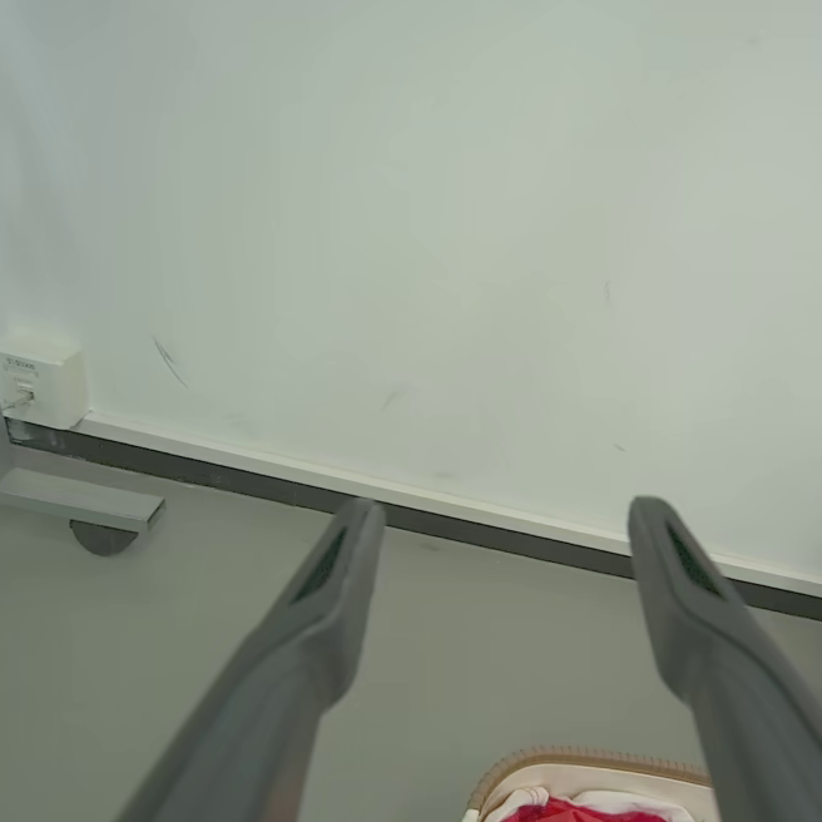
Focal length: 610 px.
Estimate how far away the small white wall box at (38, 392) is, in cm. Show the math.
Real size ≈ 10.0 cm
Endpoints: (38, 340), (38, 424)
Size in the image = 424 - 340 = 84 px
Depth = focal length * real size / size in the image = 610 * 10.0 / 84 = 72.6 cm
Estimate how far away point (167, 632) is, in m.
0.629
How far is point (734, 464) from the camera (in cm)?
75.3
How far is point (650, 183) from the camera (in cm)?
58.4
